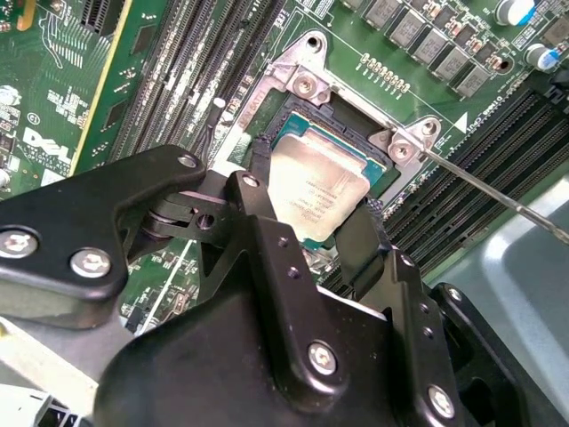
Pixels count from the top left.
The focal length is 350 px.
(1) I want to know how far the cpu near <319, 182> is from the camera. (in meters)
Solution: 0.145
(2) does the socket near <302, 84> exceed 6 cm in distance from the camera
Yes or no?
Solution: Yes
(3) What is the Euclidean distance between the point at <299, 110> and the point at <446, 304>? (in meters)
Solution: 0.086
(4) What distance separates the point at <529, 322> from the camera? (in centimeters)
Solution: 13.6
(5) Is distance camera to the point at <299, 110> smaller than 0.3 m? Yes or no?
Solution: Yes
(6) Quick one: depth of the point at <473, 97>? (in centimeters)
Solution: 13.3
